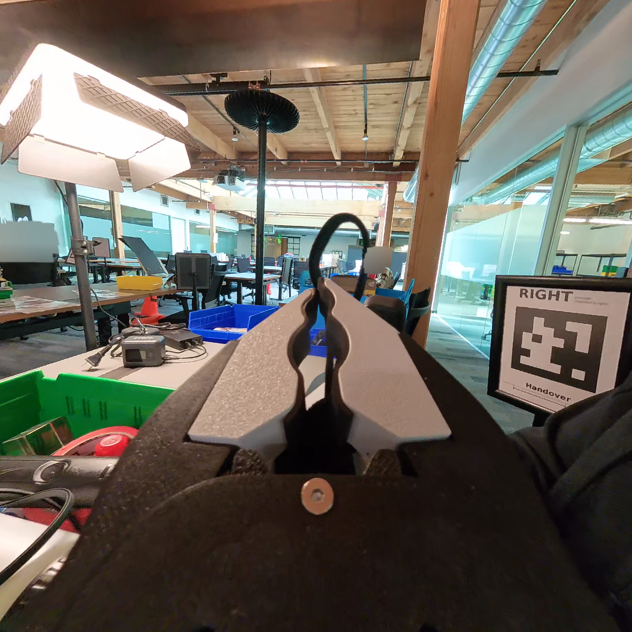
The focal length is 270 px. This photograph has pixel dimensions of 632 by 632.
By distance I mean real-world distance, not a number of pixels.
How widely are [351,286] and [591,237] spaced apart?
389.5 cm

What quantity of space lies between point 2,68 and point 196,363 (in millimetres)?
3729

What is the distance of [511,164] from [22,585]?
444.0 cm

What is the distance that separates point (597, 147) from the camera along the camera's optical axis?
9.275 feet

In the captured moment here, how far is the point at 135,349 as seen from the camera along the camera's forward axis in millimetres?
579

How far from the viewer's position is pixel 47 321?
5.188ft

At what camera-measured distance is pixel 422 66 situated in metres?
2.838

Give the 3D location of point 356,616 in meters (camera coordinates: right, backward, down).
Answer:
(0.006, -0.038, 0.042)

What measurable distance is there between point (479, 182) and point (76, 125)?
493.6cm

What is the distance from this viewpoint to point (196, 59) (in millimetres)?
1919

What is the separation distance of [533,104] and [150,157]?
3.951 metres

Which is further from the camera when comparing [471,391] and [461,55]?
[471,391]

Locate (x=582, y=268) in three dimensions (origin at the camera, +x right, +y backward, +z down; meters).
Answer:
(3.154, -3.179, -0.558)

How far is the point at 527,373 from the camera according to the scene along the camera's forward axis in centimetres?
61.1

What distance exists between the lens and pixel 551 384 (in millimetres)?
572

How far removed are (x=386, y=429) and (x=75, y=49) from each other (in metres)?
0.638

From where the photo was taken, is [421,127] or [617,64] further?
[421,127]

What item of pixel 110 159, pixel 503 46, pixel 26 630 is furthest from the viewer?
pixel 503 46

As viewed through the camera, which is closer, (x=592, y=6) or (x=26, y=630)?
(x=26, y=630)

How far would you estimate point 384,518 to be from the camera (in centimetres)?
4.7

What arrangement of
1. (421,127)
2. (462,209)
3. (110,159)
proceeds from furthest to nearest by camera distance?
(462,209)
(421,127)
(110,159)

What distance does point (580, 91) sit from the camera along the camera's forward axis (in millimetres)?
2187

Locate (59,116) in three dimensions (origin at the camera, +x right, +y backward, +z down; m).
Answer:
(-0.425, -0.445, -0.329)
